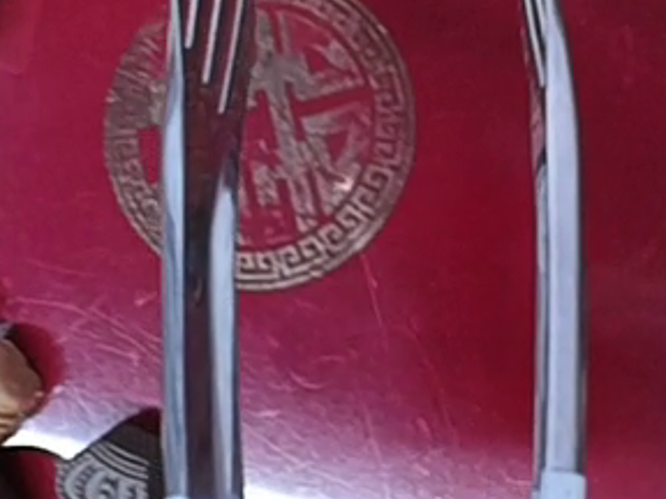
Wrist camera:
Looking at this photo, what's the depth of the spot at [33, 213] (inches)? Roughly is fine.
About 7 inches.

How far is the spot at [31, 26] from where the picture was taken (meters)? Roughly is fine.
That's 0.18 meters.

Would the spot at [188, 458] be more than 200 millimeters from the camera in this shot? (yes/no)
No.

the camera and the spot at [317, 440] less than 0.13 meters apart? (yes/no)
No.

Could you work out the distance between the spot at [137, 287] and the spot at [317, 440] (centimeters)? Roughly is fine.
The distance is about 5 centimeters.

